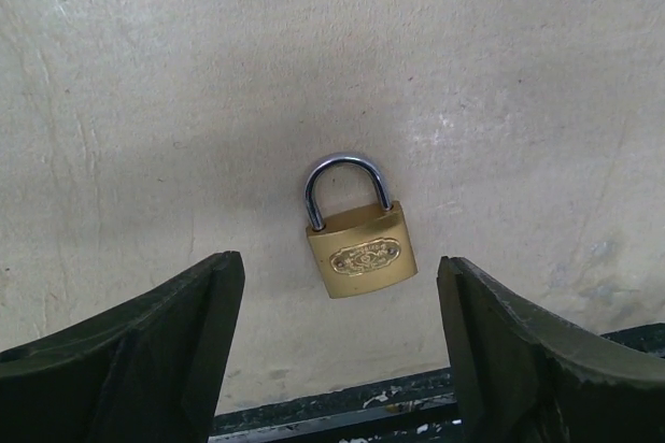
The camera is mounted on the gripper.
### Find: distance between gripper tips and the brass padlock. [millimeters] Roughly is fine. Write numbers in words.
Twenty-five millimetres

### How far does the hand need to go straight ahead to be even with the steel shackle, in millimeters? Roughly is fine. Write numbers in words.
Thirty-eight millimetres

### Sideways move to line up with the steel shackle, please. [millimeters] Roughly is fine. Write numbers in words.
Five millimetres to the right

